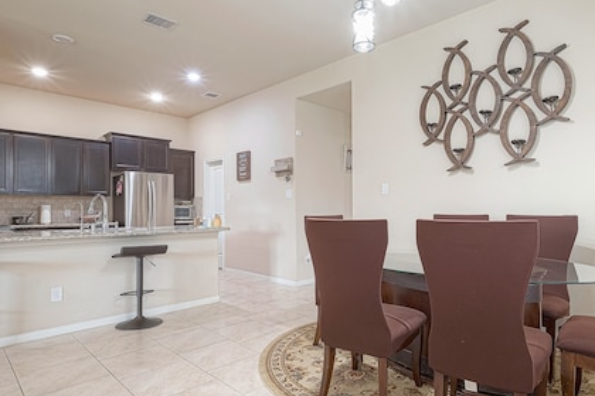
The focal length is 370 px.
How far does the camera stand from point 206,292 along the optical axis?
423 cm

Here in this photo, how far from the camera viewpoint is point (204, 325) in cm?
346

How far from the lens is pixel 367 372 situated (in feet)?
7.81

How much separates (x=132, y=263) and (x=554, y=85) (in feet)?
13.5

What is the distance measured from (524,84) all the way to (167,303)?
399 centimetres

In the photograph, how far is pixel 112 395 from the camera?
222 cm

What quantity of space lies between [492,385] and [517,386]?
10cm

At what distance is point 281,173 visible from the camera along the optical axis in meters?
5.38

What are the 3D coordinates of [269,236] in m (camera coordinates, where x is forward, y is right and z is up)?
(5.62, -0.39, -0.60)

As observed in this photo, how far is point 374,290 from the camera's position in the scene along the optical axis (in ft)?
5.84

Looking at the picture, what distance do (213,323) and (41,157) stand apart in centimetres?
403

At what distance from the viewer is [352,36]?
396 centimetres

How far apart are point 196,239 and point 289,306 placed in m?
1.28

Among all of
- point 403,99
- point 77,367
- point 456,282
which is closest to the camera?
point 456,282

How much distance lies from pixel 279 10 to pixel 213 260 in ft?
8.95

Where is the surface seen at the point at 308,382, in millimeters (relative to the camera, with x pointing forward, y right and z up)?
(2269, 78, -1161)

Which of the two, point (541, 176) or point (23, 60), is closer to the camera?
point (541, 176)

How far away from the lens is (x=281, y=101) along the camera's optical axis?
18.1 ft

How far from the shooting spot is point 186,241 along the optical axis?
4.13m

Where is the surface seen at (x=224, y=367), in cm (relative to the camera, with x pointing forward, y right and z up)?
(255, -49, -117)

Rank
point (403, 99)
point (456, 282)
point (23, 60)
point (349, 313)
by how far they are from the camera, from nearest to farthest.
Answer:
point (456, 282) < point (349, 313) < point (403, 99) < point (23, 60)

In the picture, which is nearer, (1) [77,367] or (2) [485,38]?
(1) [77,367]
